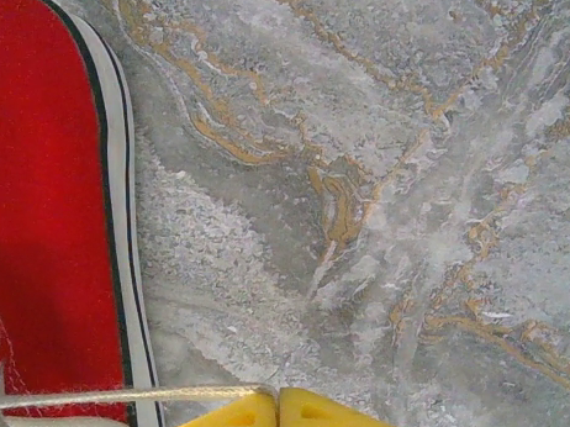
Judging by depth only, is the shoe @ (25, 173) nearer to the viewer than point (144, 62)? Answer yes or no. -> yes
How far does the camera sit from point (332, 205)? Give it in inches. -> The depth is 6.7 in.
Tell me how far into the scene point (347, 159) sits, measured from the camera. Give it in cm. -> I'd say 17.0 cm.
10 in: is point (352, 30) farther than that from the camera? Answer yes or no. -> no
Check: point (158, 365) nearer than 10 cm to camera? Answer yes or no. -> no
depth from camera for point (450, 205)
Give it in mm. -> Depth: 170 mm.
